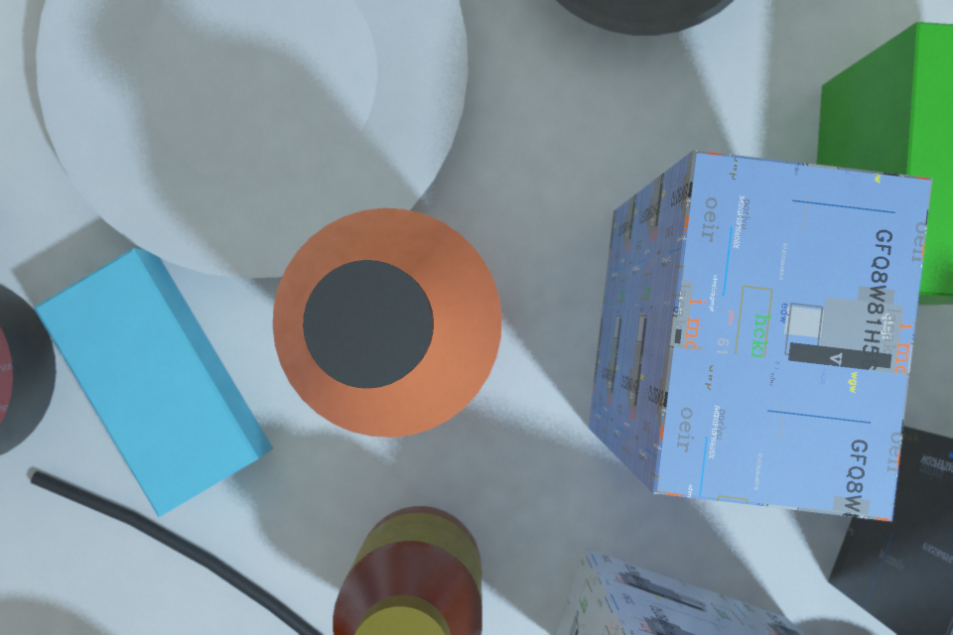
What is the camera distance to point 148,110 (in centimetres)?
41.9

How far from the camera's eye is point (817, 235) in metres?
0.267

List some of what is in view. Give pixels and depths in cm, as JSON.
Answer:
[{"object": "bottle", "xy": [387, 322], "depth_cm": 24.4}]

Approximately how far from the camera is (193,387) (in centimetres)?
39.2

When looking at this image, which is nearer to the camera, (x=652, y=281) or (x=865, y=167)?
(x=652, y=281)

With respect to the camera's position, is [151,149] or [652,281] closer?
[652,281]

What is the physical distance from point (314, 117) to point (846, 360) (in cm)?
23.8

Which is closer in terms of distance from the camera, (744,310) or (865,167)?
(744,310)

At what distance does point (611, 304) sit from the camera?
39.7 centimetres

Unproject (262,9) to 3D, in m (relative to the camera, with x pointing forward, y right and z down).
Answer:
(0.419, -0.086, -0.123)

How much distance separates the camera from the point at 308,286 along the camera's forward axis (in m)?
0.278

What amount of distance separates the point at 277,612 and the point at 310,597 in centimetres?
1.4

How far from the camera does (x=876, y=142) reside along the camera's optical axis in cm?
35.9

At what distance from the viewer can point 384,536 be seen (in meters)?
0.374

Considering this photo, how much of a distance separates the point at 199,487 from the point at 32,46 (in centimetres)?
19.2

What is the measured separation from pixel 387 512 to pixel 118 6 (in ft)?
0.747

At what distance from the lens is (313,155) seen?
419 millimetres

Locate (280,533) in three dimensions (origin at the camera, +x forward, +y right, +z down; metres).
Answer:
(0.423, -0.079, 0.087)
